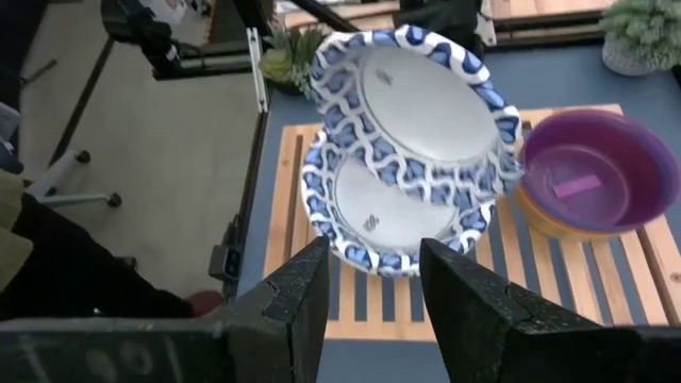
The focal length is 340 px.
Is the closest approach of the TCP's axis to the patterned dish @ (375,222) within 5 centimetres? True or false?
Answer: false
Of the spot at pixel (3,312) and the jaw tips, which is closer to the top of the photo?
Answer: the jaw tips
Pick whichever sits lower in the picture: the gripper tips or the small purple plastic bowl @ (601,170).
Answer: the gripper tips
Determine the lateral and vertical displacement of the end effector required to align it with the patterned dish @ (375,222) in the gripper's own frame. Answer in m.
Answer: right by 0.018 metres, down by 0.096 metres
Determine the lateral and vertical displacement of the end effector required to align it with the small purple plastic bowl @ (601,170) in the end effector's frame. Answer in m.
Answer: right by 0.234 metres, down by 0.039 metres
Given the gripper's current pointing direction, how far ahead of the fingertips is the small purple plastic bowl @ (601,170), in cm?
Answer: about 21.8 centimetres
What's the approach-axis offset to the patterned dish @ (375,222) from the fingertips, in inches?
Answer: about 8.7 inches
